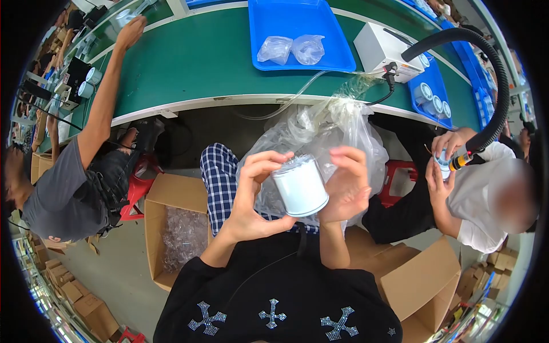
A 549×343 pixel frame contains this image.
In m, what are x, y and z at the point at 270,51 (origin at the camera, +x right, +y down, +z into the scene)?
(-0.007, -0.262, 0.306)

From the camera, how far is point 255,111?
104.4cm

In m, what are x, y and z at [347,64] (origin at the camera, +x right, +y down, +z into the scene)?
(0.178, -0.270, 0.341)

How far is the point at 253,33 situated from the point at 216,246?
47.9cm

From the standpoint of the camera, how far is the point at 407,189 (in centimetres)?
115.7

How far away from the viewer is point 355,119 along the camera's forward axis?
394 mm

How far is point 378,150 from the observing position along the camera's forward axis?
1.531 feet

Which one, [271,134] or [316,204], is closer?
[316,204]

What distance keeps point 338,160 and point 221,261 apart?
290 millimetres

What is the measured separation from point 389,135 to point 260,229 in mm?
1405

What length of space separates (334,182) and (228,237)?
0.183 meters

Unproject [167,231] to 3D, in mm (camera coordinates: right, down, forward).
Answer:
(-643, 344, 875)

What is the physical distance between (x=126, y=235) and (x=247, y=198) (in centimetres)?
141.3

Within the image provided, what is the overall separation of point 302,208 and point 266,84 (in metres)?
0.304

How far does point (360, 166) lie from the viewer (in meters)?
0.189

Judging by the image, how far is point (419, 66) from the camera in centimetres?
27.5

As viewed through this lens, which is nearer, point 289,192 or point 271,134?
point 289,192

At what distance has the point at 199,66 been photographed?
361mm

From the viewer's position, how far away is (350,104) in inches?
14.69

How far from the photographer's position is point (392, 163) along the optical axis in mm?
1077
